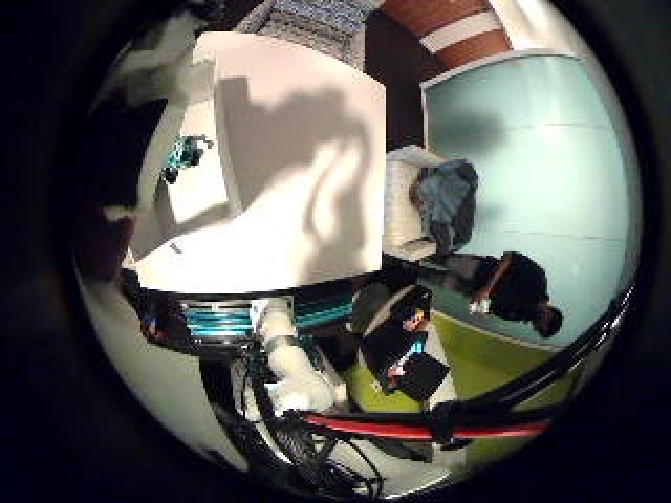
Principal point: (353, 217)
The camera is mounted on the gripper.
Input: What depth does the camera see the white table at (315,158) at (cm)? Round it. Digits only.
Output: 43
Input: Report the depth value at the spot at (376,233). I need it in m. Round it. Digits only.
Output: 0.58
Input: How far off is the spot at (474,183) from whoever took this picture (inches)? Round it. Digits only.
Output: 44
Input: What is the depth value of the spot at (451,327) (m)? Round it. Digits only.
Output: 1.44
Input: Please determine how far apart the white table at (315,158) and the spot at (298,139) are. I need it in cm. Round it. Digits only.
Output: 7
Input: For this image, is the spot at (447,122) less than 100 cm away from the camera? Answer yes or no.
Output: No
